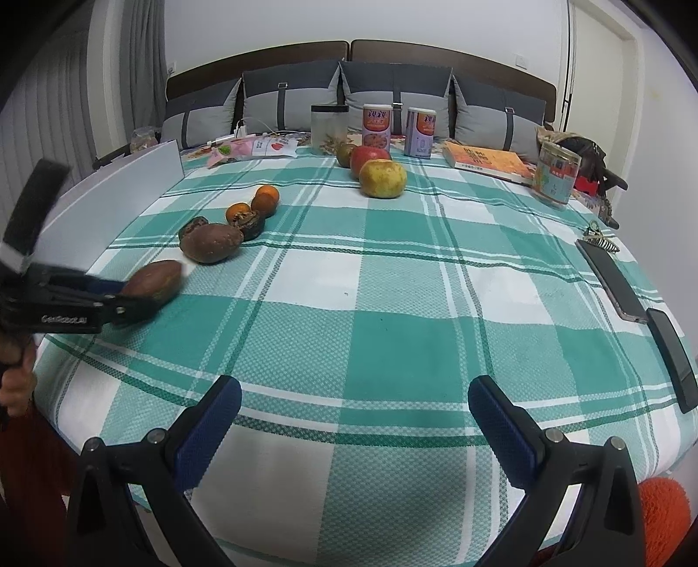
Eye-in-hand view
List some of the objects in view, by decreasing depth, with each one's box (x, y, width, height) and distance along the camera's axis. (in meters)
gray pillow: [161, 78, 79, 71]; 1.075 m
gray pillow: [243, 60, 96, 73]; 1.048 m
gray pillow: [455, 76, 91, 86]; 1.003 m
gray pillow: [340, 61, 112, 77]; 0.996 m
pink plastic package: [207, 136, 91, 32]; 0.505 m
clear jar with lid: [311, 105, 38, 50]; 0.497 m
orange book: [443, 142, 91, 43]; 0.492 m
purple and white can: [404, 107, 32, 51]; 0.485 m
red apple: [350, 146, 41, 33]; 0.371 m
yellow apple: [359, 159, 48, 39]; 0.324 m
small orange fruit: [251, 193, 26, 25]; 0.294 m
small orange fruit: [225, 202, 26, 21]; 0.287 m

